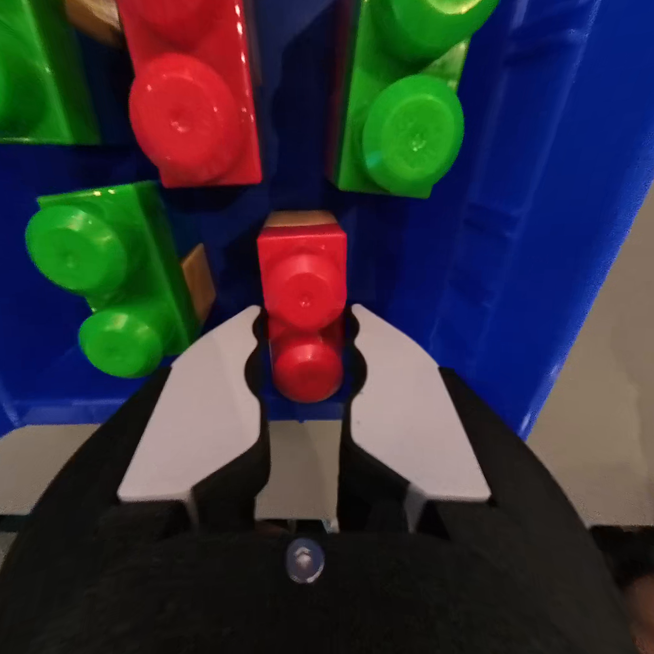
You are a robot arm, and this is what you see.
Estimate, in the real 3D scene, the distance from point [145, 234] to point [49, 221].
Around 2.6 cm
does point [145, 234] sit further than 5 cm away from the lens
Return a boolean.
True
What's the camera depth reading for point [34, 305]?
Around 14.8 cm
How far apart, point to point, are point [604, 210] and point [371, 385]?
Around 6.8 cm
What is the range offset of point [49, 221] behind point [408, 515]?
Around 2.1 cm
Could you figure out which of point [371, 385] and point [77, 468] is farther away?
Point [371, 385]
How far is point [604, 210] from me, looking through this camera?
Around 7.9 cm
